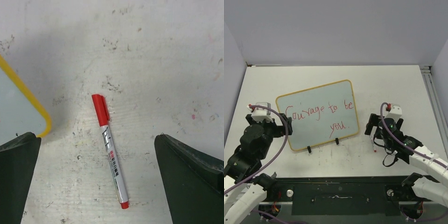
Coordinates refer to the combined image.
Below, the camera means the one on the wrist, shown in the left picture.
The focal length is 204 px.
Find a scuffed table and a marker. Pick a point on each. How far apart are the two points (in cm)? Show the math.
Scuffed table: pixel (207, 70), depth ≈ 24.1 cm
Marker: pixel (109, 149), depth ≈ 24.7 cm
Gap in the image plane ≈ 15.1 cm
Depth gap = 24.7 - 24.1 = 0.6 cm
Distance = sqrt(gap in the image plane^2 + depth gap^2) = sqrt(15.1^2 + 0.6^2) = 15.1 cm
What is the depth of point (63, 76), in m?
0.281
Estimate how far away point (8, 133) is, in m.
0.240
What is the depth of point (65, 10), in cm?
29.4
